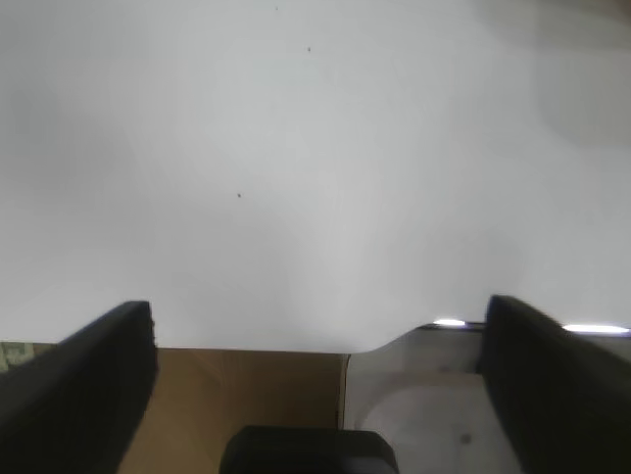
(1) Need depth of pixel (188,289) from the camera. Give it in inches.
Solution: 12.8 inches.
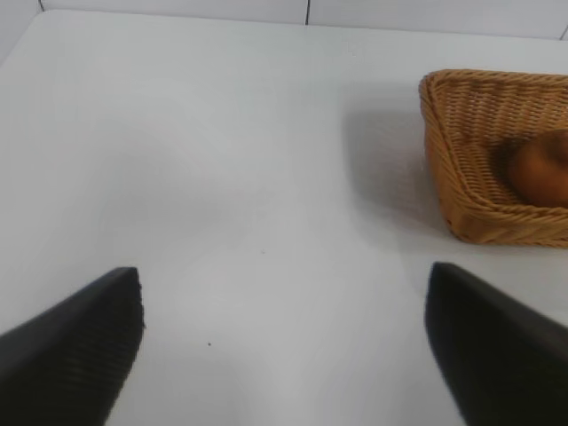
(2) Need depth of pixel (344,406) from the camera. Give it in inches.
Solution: 13.8 inches.
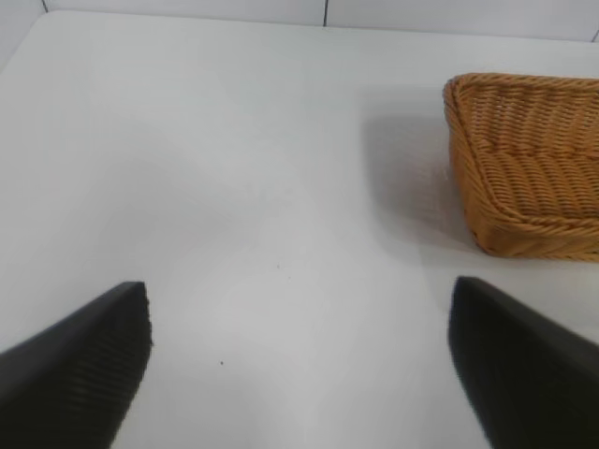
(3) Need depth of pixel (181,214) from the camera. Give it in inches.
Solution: 18.3 inches.
